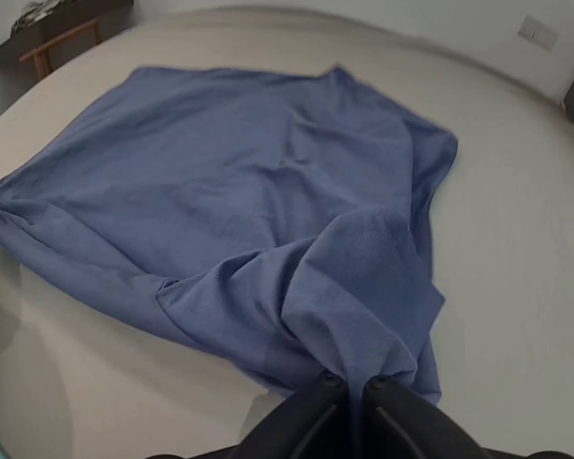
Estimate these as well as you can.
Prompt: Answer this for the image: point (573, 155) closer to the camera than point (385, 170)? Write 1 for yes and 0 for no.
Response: 0

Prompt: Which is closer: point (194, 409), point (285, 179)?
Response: point (194, 409)

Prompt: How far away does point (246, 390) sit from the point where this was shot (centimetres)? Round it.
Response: 18 centimeters

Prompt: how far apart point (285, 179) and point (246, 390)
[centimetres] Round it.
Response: 20 centimeters

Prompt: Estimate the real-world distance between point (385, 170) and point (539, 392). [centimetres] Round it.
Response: 29 centimeters

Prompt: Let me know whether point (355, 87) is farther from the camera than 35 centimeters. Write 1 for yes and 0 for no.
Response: 1

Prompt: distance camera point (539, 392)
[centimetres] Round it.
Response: 15 centimeters

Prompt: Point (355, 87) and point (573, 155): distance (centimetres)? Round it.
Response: 62 centimeters

